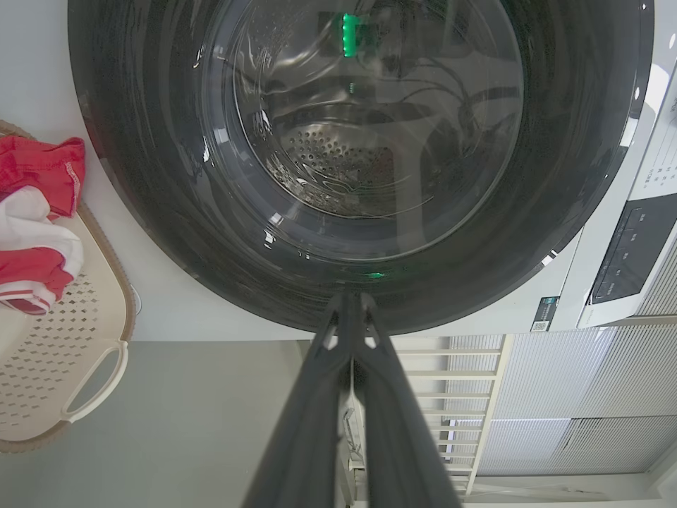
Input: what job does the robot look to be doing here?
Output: doing laundry
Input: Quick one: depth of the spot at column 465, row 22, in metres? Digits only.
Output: 0.307
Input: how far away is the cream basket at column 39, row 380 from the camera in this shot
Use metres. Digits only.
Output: 0.421
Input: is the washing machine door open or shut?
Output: shut
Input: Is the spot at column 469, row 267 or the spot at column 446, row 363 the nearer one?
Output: spot at column 469, row 267
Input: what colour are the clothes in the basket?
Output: red and white
